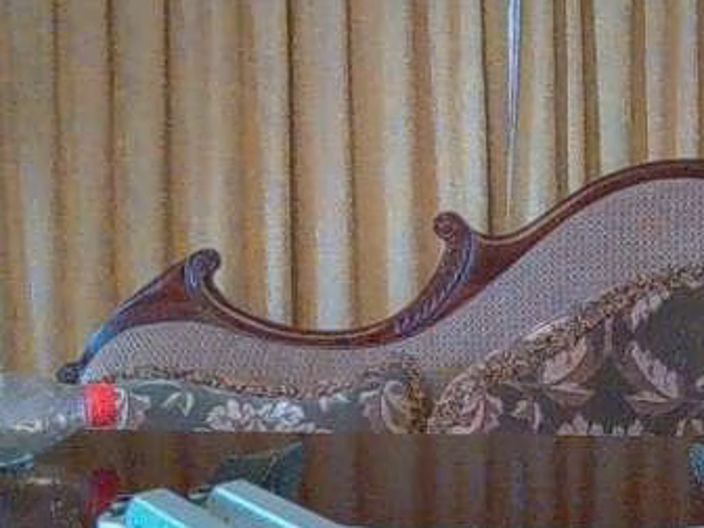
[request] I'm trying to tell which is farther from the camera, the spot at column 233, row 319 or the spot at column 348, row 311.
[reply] The spot at column 348, row 311.
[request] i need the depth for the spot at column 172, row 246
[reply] 2.48 metres.
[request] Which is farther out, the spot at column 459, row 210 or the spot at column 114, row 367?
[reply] The spot at column 459, row 210.
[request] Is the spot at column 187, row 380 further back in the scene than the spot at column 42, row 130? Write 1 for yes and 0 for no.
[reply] 0
